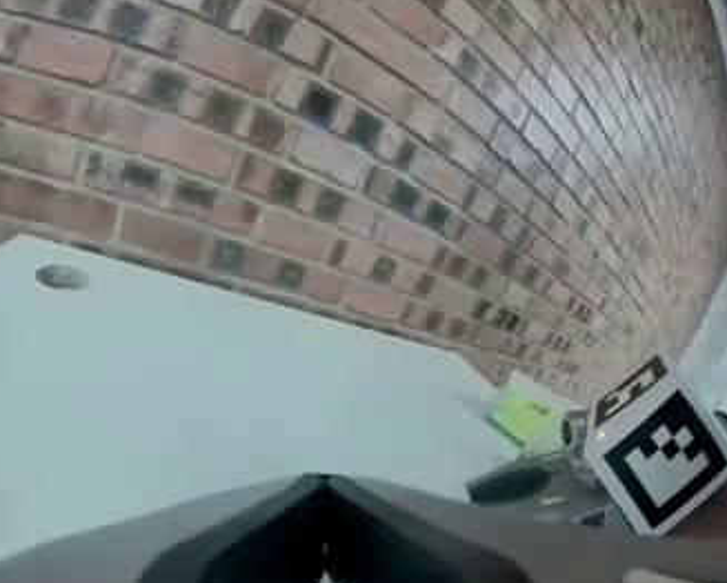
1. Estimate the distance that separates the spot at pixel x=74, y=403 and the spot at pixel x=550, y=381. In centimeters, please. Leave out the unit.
124.6
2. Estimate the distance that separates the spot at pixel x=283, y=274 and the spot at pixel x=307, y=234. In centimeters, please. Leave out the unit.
7.1
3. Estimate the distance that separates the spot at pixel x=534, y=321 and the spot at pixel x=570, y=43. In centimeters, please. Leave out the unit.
65.2
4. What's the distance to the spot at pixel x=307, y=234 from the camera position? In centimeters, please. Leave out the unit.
48.8
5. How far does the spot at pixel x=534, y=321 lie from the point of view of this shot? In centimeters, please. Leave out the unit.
85.8
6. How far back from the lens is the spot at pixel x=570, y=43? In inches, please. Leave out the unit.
21.9
